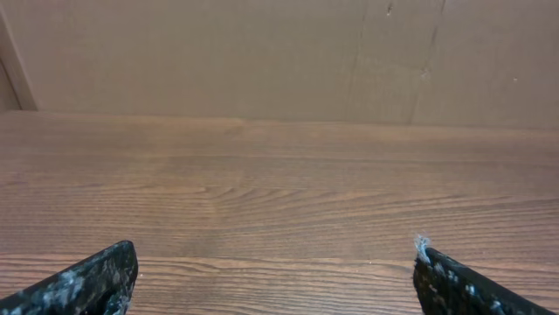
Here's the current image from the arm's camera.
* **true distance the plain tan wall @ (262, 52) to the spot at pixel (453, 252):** 456 mm
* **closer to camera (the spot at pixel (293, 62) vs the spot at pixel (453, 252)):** the spot at pixel (453, 252)
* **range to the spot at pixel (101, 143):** 500 mm
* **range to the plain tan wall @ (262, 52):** 556 mm
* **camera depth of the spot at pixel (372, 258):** 307 mm
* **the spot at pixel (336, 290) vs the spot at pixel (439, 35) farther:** the spot at pixel (439, 35)
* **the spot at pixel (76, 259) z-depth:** 291 mm
